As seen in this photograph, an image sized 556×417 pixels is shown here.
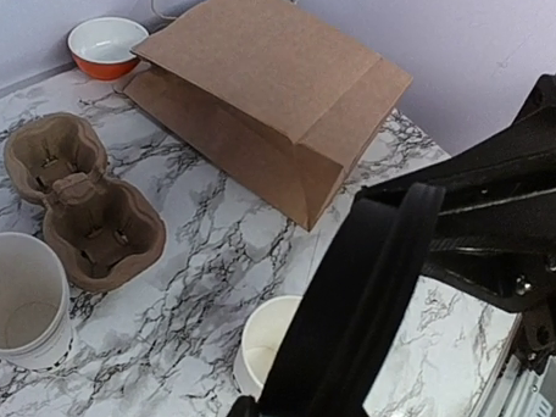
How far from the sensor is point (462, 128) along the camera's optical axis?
716mm

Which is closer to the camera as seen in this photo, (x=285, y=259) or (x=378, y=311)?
(x=378, y=311)

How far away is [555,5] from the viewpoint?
0.49 meters

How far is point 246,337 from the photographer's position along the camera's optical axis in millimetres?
288

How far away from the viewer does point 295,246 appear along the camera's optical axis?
0.48 metres

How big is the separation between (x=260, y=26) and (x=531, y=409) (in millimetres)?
641

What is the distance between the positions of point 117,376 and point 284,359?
0.32 meters

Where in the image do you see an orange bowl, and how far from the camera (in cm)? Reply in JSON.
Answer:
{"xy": [106, 43], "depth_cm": 54.4}

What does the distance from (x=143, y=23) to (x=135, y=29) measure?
0.257 feet

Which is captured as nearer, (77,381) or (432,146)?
(77,381)

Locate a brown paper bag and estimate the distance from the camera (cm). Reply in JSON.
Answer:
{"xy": [262, 92], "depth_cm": 45.1}

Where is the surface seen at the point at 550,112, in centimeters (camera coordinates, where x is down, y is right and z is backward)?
(-3.1, 9.1, -11.4)

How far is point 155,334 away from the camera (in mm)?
373

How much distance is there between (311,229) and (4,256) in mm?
339

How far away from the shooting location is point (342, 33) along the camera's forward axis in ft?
1.86

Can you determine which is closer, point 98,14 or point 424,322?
point 424,322

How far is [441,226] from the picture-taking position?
4.34 inches

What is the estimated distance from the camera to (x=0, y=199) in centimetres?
39.2

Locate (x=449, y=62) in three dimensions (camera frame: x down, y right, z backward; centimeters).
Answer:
(-26.4, 31.0, -67.2)
